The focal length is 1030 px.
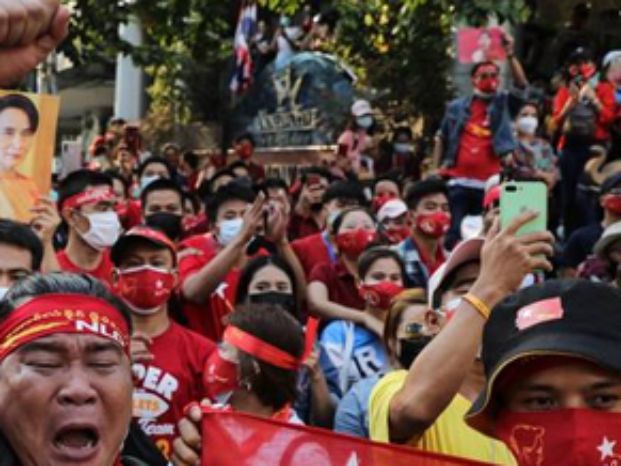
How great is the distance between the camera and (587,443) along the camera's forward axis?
7.24 feet

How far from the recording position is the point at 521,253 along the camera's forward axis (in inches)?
110

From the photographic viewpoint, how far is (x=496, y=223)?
2966 mm

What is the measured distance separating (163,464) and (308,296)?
3.60 m

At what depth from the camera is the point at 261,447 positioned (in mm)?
2297

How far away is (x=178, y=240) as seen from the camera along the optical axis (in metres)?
7.13

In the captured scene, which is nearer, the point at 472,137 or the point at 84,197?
the point at 84,197

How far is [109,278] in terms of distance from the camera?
17.1 ft

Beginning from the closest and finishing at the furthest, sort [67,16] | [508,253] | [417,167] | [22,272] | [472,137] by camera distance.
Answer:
[67,16]
[508,253]
[22,272]
[472,137]
[417,167]

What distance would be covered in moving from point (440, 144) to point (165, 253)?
6.57m

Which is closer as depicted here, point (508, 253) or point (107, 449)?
point (107, 449)

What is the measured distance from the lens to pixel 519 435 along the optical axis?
7.53 ft

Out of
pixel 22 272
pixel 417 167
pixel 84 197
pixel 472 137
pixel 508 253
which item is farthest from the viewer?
pixel 417 167

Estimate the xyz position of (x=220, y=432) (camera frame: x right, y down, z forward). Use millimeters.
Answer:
(-204, 457, 2332)

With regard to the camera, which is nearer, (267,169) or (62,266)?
(62,266)

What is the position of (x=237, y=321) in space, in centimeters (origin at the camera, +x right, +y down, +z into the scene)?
(-25, 31, 357)

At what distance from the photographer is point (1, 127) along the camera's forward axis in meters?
5.69

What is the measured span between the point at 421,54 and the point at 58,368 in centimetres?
1505

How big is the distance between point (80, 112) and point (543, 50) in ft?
91.9

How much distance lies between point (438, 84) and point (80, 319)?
15.4m

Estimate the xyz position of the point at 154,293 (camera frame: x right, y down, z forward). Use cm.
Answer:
(-69, 27, 452)

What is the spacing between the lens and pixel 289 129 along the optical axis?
54.0ft

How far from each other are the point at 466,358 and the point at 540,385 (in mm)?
458
